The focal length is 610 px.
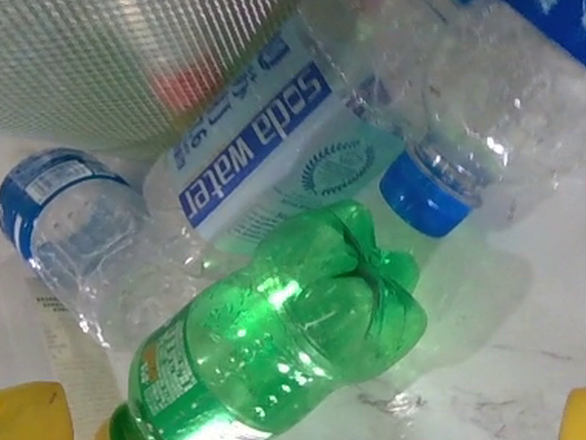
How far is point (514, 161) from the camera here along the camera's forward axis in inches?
6.86

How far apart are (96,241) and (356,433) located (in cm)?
13.9

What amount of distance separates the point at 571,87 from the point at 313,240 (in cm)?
9.1

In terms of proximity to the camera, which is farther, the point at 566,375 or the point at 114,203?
the point at 114,203

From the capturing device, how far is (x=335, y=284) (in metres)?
0.195

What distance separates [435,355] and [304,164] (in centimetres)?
8.4

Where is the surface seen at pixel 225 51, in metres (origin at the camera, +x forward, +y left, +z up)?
(0.228, 0.025, 0.064)

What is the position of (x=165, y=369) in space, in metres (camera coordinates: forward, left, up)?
(0.221, 0.045, -0.053)

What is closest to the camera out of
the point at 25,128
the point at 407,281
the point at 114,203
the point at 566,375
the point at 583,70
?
the point at 583,70

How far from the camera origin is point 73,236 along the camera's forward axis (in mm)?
282

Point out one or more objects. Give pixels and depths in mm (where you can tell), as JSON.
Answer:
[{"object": "clear soda-water bottle", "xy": [267, 142]}, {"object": "green bottle", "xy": [267, 349], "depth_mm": 202}]

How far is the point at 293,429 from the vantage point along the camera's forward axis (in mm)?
257

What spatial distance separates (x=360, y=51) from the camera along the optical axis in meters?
0.195

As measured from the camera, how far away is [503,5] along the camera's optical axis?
16.3cm

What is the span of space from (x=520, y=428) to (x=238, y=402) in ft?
0.305

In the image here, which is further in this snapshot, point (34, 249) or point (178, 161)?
point (34, 249)

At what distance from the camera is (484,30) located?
0.168 metres

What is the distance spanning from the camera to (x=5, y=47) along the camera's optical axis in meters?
0.183
